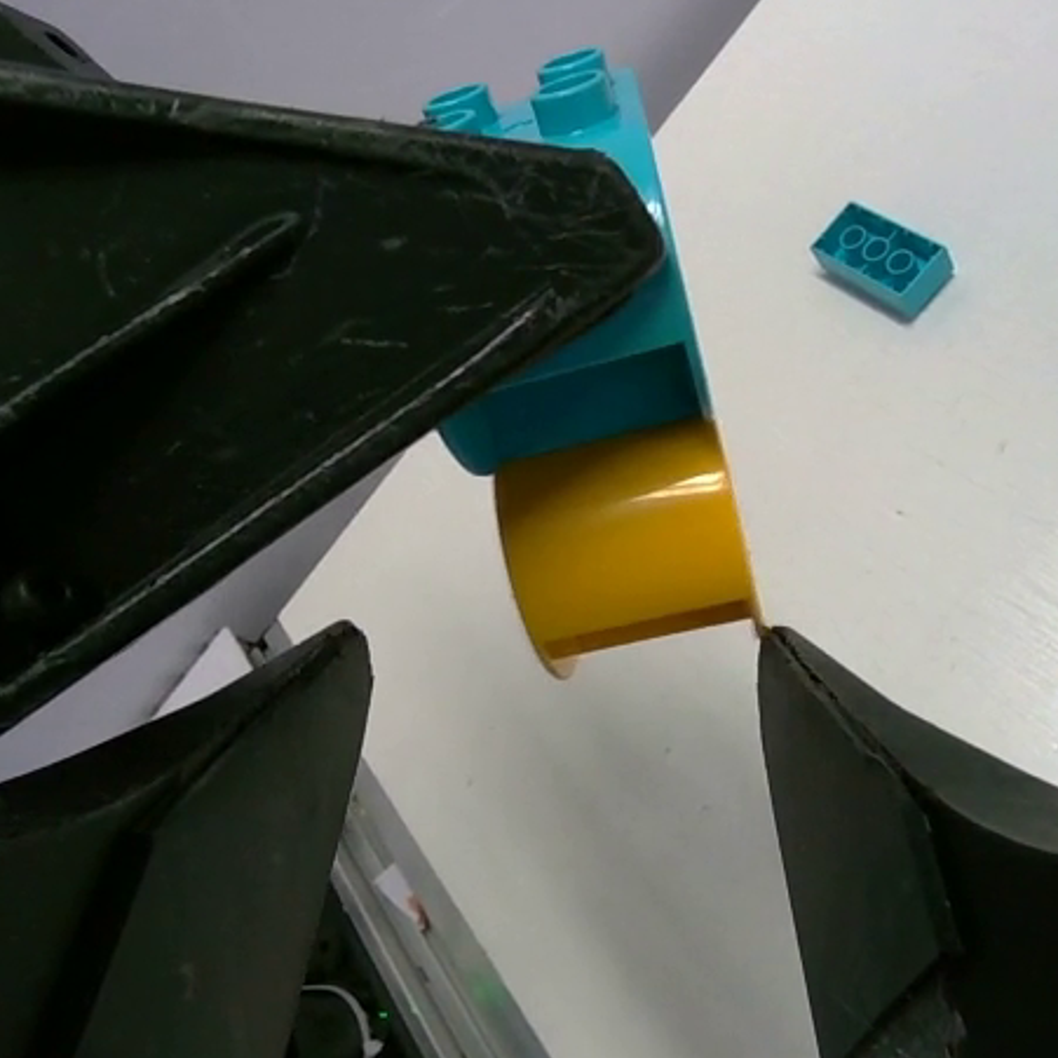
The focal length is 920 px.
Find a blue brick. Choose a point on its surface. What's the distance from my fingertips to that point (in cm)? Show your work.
Where the fingertips would meet: pixel (562, 648), depth ≈ 14.9 cm
Blue brick: pixel (885, 261), depth ≈ 45.1 cm
Forward = object depth - fingertip depth = 45.1 - 14.9 = 30.2 cm
Right of the fingertips ≈ 14.6 cm
Down from the fingertips ≈ -15.7 cm
Straight-line distance = √(forward² + right² + down²) = √(30.2² + 14.6² + (-15.7)²) = 37.0 cm
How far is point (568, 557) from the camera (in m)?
0.119
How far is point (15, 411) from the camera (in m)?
0.086
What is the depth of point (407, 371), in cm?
9.1
